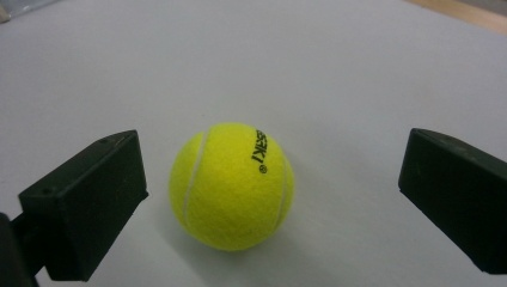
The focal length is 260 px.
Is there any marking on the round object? Yes, it has dark printed lettering near the top and pale curved seam lines.
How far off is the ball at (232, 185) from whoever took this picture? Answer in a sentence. The distance from the camera to the ball at (232, 185) is 4.4 inches.
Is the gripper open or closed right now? It is open.
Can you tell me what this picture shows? A yellow-green tennis ball sits on a plain pale grey surface, with dark gripper fingers on either side of the view.
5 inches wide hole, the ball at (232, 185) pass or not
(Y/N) Y
